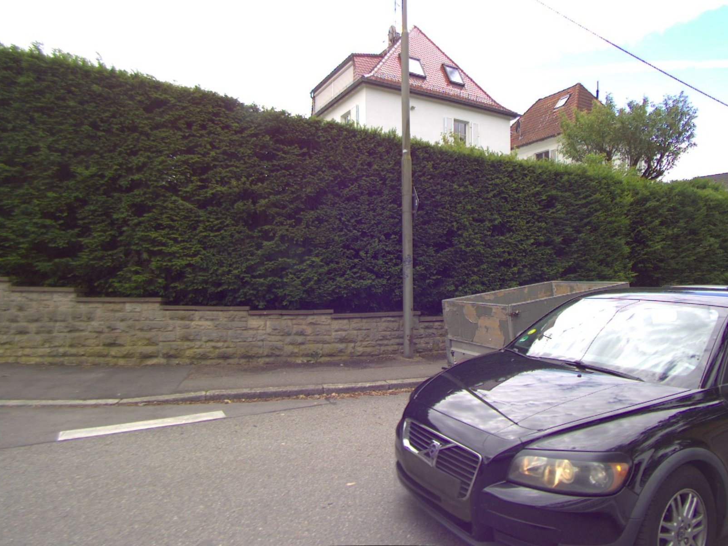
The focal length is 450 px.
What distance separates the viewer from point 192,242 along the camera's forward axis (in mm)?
6813

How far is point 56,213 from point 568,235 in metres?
9.64

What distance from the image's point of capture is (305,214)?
7217mm

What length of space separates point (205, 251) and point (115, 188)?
1611 millimetres

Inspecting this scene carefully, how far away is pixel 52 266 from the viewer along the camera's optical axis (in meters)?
7.12

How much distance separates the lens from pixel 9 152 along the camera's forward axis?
6.80m

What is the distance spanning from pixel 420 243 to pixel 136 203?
15.1 feet

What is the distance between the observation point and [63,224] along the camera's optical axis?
23.7 ft

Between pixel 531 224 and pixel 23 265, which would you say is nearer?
pixel 23 265

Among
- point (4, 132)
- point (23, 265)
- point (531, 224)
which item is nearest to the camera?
point (4, 132)

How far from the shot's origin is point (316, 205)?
8.18m

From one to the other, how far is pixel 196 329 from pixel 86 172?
2633 mm

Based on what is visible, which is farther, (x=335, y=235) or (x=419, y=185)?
(x=419, y=185)

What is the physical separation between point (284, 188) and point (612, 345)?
5.87 metres

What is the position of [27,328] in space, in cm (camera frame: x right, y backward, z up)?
(-490, -678, -78)

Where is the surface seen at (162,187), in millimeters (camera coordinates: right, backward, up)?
(-3401, -7779, 1391)

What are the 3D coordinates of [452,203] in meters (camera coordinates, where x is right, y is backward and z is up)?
(1.65, -8.33, 1.26)

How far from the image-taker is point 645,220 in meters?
11.5

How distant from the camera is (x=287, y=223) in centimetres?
738

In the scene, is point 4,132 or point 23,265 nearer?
point 4,132

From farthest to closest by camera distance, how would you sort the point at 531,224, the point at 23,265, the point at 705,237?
the point at 705,237 > the point at 531,224 > the point at 23,265

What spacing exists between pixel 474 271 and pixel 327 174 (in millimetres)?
3332

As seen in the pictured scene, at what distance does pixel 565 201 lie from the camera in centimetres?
960
